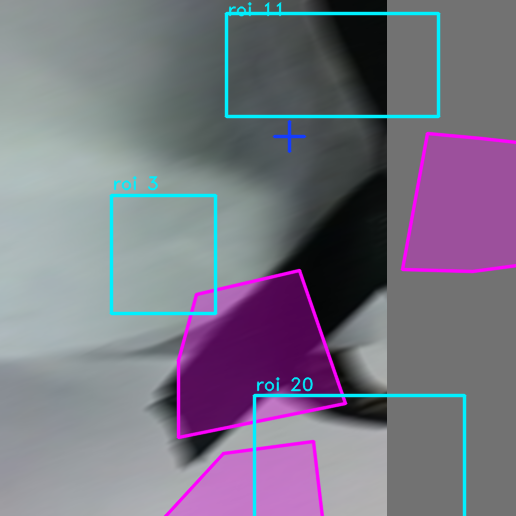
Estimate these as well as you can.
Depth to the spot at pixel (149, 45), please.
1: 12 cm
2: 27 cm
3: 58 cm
1: 12 cm
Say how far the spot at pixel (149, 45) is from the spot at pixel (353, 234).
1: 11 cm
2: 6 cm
2: 6 cm
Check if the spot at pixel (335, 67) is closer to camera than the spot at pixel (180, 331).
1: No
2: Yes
2: Yes
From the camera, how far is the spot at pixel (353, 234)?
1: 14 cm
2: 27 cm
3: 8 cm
1: 14 cm
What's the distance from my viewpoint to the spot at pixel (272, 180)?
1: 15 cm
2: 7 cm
1: 15 cm
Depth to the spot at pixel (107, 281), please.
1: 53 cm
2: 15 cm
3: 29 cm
2: 15 cm
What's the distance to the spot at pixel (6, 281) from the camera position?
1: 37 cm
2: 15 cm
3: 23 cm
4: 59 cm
2: 15 cm
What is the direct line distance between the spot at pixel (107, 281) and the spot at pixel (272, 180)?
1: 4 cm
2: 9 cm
1: 4 cm
